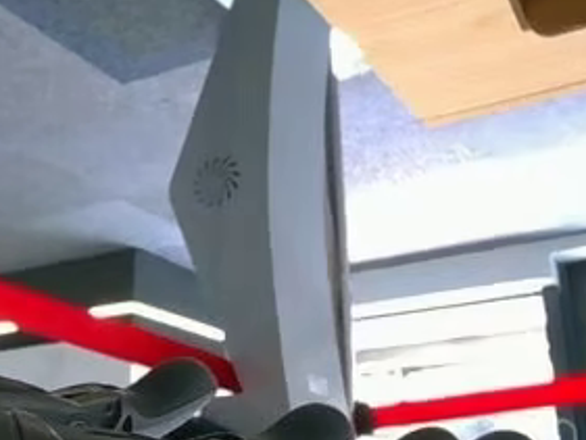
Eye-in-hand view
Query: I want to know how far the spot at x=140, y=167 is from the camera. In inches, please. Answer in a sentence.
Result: The distance from the camera to the spot at x=140, y=167 is 109.2 in.
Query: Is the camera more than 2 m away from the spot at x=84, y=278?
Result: yes
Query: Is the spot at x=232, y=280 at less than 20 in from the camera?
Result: no
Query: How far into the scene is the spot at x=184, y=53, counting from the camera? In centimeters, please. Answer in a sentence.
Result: The depth of the spot at x=184, y=53 is 211.4 cm.
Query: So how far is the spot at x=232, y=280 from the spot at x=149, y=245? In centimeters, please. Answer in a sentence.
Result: The Euclidean distance from the spot at x=232, y=280 to the spot at x=149, y=245 measures 216.8 cm.
